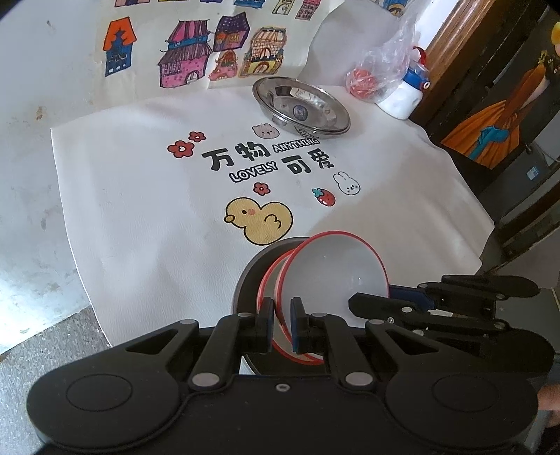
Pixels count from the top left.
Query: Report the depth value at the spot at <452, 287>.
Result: Estimated at 16.3cm.
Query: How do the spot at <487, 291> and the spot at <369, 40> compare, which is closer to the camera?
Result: The spot at <487, 291> sits closer.
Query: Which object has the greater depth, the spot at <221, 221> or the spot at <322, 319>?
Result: The farther one is the spot at <221, 221>.
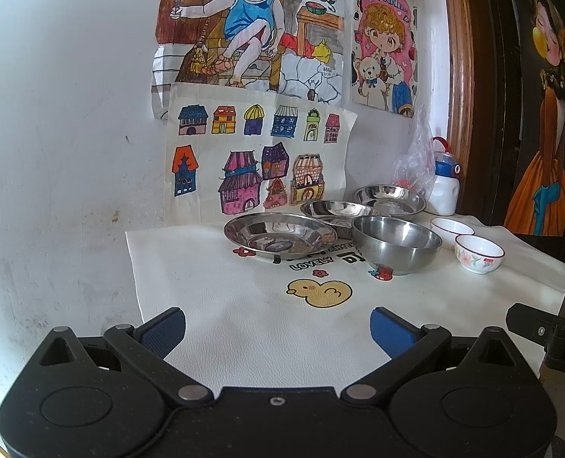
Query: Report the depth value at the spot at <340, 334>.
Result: Estimated at 24.2cm.
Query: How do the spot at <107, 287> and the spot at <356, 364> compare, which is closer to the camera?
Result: The spot at <356, 364> sits closer.
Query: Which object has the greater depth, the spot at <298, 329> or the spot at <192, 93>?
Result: The farther one is the spot at <192, 93>.
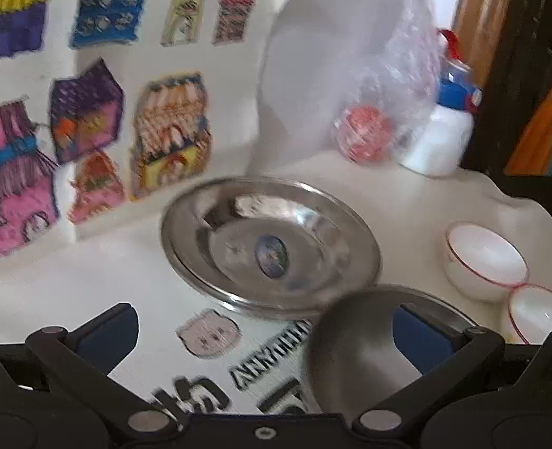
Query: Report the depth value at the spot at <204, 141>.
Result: Estimated at 34.5cm.
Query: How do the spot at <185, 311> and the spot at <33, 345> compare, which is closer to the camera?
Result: The spot at <33, 345> sits closer.
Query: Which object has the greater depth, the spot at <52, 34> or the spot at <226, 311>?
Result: The farther one is the spot at <226, 311>.
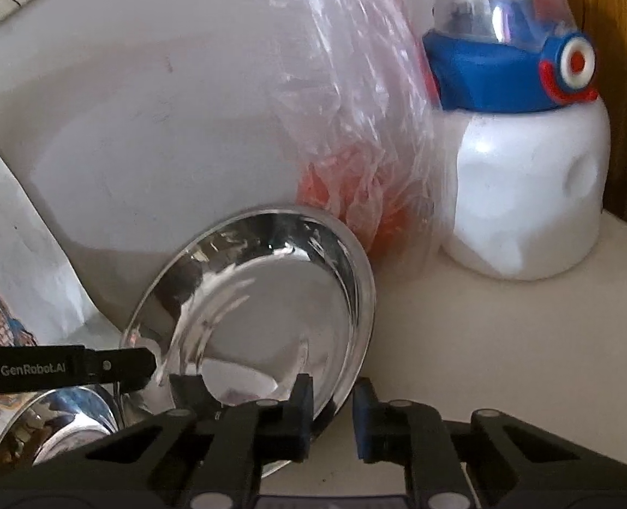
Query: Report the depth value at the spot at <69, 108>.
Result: Estimated at 19.4cm.
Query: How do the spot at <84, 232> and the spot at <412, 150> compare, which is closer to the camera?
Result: The spot at <412, 150> sits closer.
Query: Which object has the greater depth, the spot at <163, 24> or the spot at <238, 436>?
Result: The farther one is the spot at <163, 24>.
